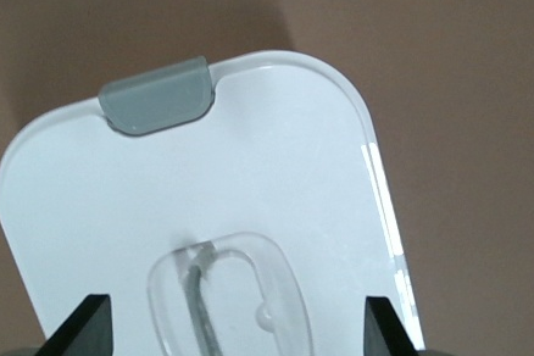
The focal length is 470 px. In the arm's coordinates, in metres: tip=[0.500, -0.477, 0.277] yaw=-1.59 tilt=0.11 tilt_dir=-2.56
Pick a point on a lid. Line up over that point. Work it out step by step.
Lid: at (238, 166)
Going straight down, the gripper lands at: (236, 210)
Gap right in the picture ≈ 0.001 m
Gap up in the picture ≈ 0.028 m
Picture right, in the arm's axes = (cos(yaw), sin(yaw)) = (cos(-1.59), sin(-1.59)) = (-0.019, -1.000)
Picture up, in the arm's axes = (-sin(yaw), cos(yaw)) = (1.000, -0.019)
Move = gap right × picture right + gap up × picture up = 0.001 × (-0.019, -1.000) + 0.028 × (1.000, -0.019) = (0.028, -0.002) m
Target = tip + move = (0.500, -0.477) + (0.028, -0.002) = (0.528, -0.479) m
Length of the move = √(0.028² + (-0.002)²) = 0.028 m
Already lined up (within 0.02 m)? 0.028 ≥ 0.02, so no
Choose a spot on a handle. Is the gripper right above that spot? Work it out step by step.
Handle: at (233, 317)
Going straight down, the gripper lands at: (236, 210)
Gap right in the picture ≈ -0.005 m
Gap up in the picture ≈ -0.074 m
Picture right, in the arm's axes = (cos(yaw), sin(yaw)) = (cos(-1.59), sin(-1.59)) = (-0.019, -1.000)
Picture up, in the arm's axes = (-sin(yaw), cos(yaw)) = (1.000, -0.019)
Move = gap right × picture right + gap up × picture up = -0.005 × (-0.019, -1.000) + (-0.074) × (1.000, -0.019) = (-0.074, 0.006) m
Target = tip + move = (0.500, -0.477) + (-0.074, 0.006) = (0.426, -0.471) m
Length of the move = √((-0.074)² + 0.006²) = 0.074 m
Lined up (within 0.02 m)? 0.074 ≥ 0.02, so no
